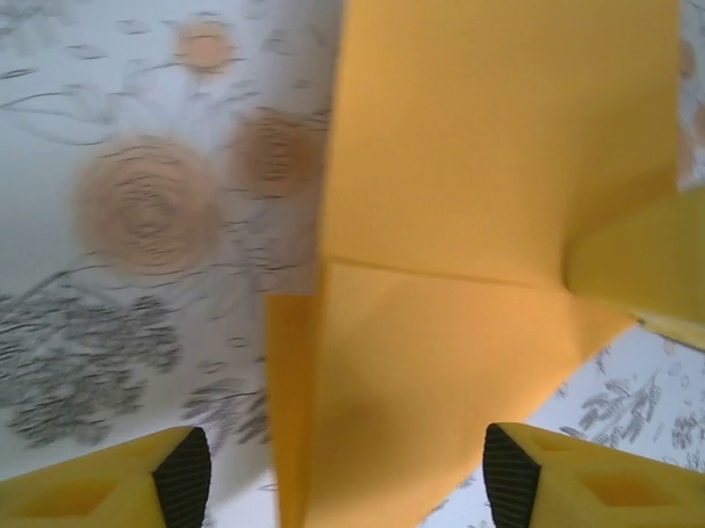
Question: Suppose you drive the end effector forward by 4cm. Would you still come up short of the folded paper at (484, 174)? (Y/N)
Answer: Y.

Question: Tell me the up/down offset of the folded paper at (484, 174) relative to the end effector's line of sight in the wrist image.
Answer: 4.2cm up.

Question: What's the horizontal offset of the folded paper at (484, 174) from the tool tip in this view?
Answer: 4.0cm right.

